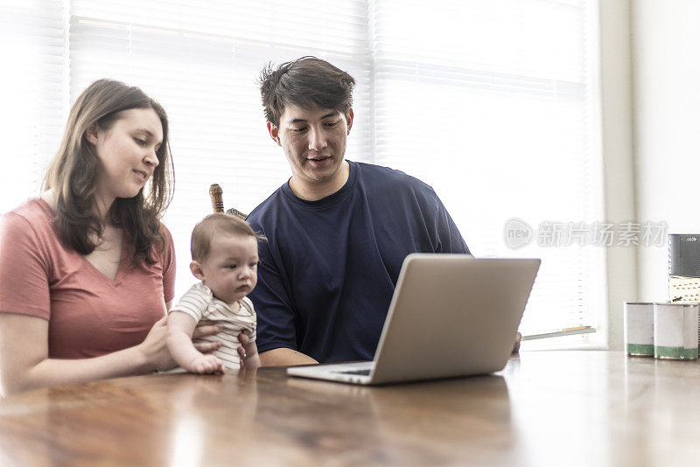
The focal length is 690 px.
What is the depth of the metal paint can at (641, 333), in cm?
160.6
